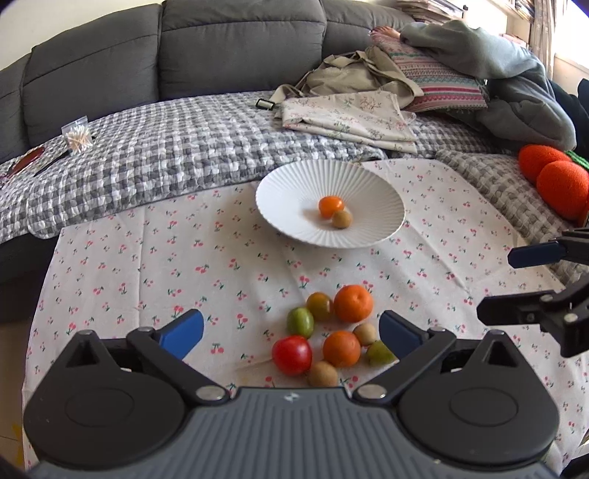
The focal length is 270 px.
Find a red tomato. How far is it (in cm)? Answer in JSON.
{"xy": [291, 353], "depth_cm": 23.0}
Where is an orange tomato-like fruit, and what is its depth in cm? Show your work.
Location: (330, 205)
Opposite edges: (319, 212), (340, 198)
Size in pixels = sqrt((340 - 319)**2 + (212 - 198)**2) = 25 px
Physical size ~ 3.6 cm
Depth = focal length * physical size / size in pixels = 270 * 3.6 / 25 = 38.9 cm
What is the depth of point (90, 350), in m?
0.072
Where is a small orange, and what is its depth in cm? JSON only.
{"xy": [352, 301], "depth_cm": 26.5}
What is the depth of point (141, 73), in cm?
67.1
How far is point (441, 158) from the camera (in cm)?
53.1
